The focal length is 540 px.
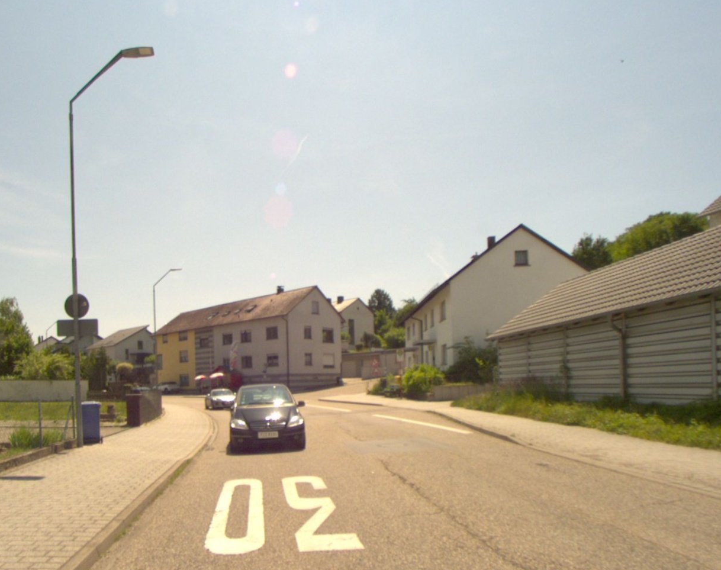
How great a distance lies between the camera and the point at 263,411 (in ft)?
42.3

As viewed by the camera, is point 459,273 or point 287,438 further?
point 459,273

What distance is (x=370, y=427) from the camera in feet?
58.0

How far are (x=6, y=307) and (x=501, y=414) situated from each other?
175 ft

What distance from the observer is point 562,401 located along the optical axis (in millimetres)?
17438

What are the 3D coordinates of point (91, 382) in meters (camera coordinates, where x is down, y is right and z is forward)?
(7.56, -21.73, 39.70)

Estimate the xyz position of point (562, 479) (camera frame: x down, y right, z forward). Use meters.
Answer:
(3.00, 2.99, 8.47)

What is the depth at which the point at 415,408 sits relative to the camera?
82.0 feet

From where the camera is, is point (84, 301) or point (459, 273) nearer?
point (84, 301)

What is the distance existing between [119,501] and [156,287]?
31.4 meters

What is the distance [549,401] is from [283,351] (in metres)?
38.9

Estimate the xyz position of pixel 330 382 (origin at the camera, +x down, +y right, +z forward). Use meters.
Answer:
(10.51, -3.62, 57.55)

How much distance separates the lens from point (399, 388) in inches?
1301

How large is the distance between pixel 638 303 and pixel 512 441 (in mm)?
4877

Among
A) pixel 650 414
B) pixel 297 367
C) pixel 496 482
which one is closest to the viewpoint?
pixel 496 482

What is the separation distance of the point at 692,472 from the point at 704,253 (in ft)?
26.3

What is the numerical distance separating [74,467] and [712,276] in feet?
45.1

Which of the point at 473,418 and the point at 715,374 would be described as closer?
the point at 715,374

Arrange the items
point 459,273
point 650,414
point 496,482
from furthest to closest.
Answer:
point 459,273
point 650,414
point 496,482

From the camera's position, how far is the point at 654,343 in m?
14.0

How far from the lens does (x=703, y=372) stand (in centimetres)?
1249

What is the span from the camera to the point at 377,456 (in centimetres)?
1124

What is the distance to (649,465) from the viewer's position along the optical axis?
9.38 meters
